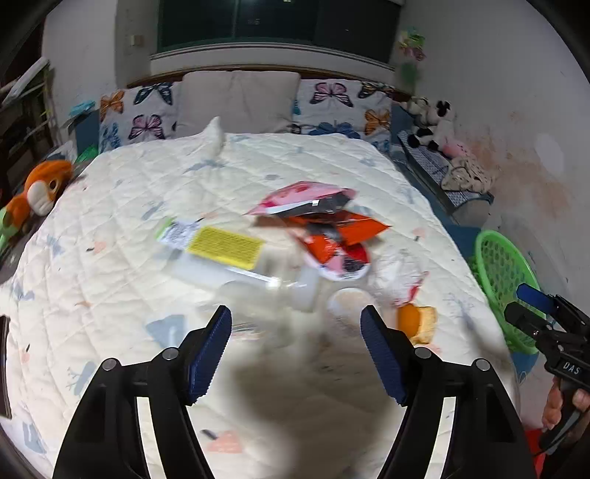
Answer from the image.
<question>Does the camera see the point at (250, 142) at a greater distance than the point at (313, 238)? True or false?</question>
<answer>True</answer>
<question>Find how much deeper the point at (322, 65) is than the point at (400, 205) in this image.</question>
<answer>1017 mm</answer>
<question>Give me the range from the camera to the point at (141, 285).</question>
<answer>205 mm</answer>
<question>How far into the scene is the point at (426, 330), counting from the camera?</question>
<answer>185 mm</answer>
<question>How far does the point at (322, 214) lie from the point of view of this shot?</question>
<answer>242 mm</answer>
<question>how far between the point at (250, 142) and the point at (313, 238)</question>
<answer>333 mm</answer>
